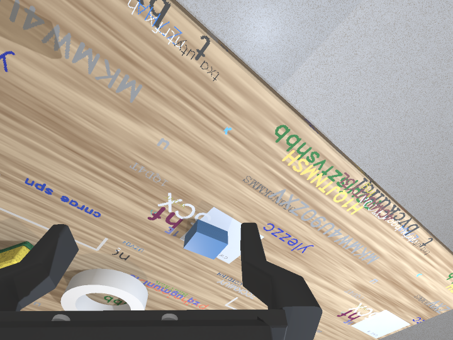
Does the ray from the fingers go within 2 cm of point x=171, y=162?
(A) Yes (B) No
(B)
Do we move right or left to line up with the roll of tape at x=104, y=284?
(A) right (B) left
(B)
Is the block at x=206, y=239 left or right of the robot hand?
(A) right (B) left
(A)
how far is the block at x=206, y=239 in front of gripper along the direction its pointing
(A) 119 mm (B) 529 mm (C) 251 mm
(A)
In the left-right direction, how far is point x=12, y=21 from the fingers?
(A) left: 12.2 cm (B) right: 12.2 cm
(A)
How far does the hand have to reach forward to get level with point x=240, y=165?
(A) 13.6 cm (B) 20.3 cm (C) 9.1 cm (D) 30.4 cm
(A)
